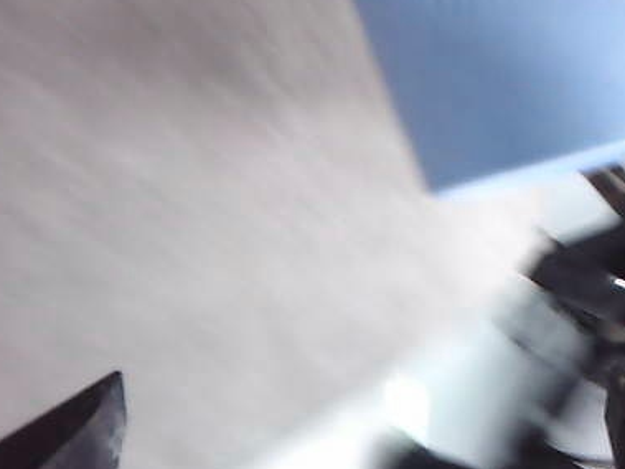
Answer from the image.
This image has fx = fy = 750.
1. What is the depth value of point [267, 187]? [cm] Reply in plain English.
I'd say 34.2 cm.
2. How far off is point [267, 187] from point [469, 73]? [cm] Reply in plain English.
Looks like 21.3 cm.
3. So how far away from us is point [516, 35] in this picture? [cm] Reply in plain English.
It's roughly 12.9 cm from the lens.
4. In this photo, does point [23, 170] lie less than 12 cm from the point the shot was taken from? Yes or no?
no
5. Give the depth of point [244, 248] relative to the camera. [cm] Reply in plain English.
It's about 33.6 cm away.
